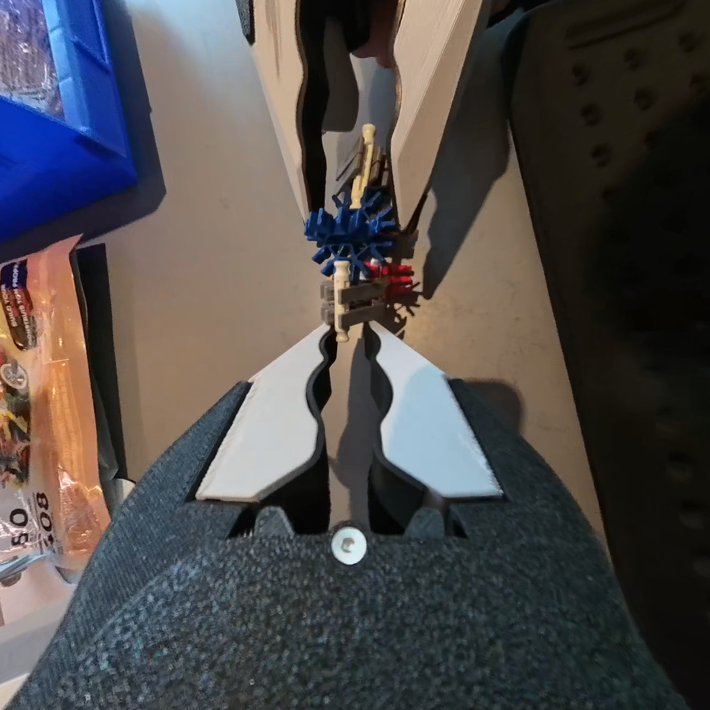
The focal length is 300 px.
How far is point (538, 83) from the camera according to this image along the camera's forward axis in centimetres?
15.5

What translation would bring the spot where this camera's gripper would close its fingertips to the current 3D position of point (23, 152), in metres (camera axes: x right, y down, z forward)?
(-0.197, -0.105, 0.025)

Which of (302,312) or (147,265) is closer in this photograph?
(302,312)

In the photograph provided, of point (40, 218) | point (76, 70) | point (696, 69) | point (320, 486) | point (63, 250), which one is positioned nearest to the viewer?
point (320, 486)

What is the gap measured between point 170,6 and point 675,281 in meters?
0.377

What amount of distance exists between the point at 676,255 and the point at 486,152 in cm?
11.1

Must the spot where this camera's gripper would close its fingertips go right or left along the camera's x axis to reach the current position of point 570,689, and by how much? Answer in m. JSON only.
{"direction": "right", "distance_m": 0.027}

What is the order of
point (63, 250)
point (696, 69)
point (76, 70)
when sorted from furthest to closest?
point (63, 250) → point (76, 70) → point (696, 69)

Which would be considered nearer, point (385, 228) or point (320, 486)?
point (320, 486)

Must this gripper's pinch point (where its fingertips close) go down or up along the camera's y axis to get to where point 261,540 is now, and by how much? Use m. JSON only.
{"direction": "down", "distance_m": 0.048}

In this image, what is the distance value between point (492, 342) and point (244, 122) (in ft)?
0.745

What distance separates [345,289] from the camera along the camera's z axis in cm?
11.4

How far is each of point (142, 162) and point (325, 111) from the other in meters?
0.187

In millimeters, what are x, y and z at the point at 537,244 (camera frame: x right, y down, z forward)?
(106, -64, 172)

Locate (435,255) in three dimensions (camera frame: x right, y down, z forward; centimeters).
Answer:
(4.9, -6.2, 18.4)

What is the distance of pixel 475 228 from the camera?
179 millimetres

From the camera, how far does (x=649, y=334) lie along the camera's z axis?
5.59 inches

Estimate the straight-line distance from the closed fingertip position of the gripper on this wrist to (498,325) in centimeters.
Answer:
8.8

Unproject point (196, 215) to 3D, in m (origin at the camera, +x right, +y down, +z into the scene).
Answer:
(-0.116, -0.103, 0.219)

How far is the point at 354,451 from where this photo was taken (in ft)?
0.637

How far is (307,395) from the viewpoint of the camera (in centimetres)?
8.9

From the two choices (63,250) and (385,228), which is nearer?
(385,228)

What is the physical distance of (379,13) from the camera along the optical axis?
12.5 cm

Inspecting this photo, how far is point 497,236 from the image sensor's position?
0.579ft

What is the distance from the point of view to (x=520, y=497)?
6.2 centimetres

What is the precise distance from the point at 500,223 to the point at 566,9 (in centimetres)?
10.1

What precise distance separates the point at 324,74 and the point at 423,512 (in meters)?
0.148
